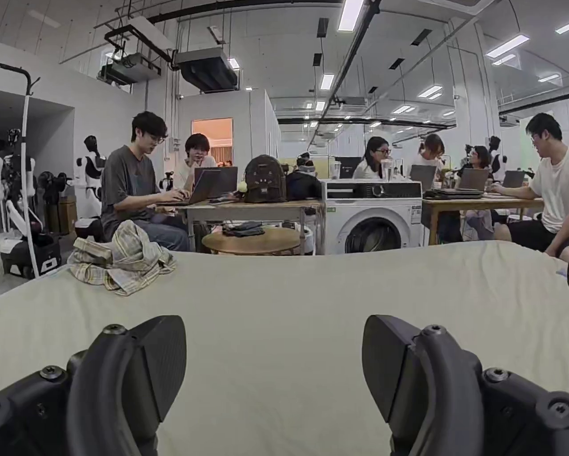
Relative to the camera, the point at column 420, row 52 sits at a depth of 18.7 feet.
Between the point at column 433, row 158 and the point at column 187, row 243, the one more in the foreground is the point at column 187, row 243.
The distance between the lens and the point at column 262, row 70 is 20.4 feet.
